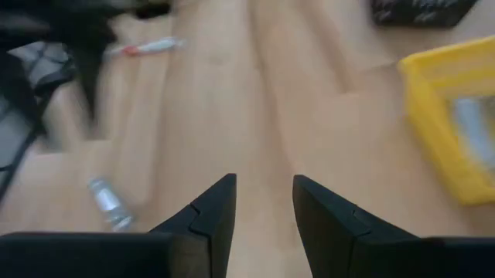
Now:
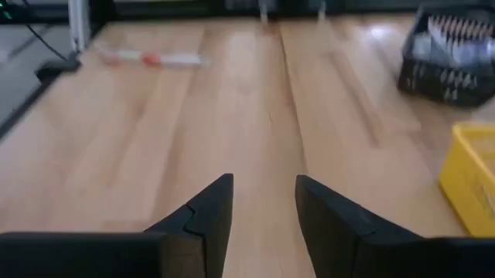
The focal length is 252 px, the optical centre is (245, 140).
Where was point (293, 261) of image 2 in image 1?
[267, 213]
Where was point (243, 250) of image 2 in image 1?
hidden
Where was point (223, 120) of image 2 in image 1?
[200, 96]
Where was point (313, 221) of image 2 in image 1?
on the gripper
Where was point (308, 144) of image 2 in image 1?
[279, 102]
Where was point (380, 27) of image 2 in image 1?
out of view
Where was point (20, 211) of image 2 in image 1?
[51, 210]
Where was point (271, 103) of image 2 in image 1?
[243, 70]
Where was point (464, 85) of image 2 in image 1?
[439, 2]
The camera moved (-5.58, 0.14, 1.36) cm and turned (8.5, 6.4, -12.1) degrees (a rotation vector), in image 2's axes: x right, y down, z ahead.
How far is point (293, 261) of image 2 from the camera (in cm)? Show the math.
Match in image 1: (267, 213)
Lens distortion: small
Without the rotation = (267, 213) rotated by (-8.5, -6.4, 12.1) degrees = (219, 256)
Parallax in x = 219 - 293 = -74 px
Pixels from centre = 219 - 245 = -26 px
Depth = (focal length * move right - pixels from centre * move ahead) / parallax = (252 * (-5.58) - (-26) * 1.36) / (-74) = (-1406.16 - (-35.36)) / (-74) = -1370.8 / (-74) = 18.5 cm
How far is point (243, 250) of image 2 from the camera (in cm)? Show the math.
Match in image 1: hidden, so can't triangulate
Estimated depth ≈ 19.1 cm
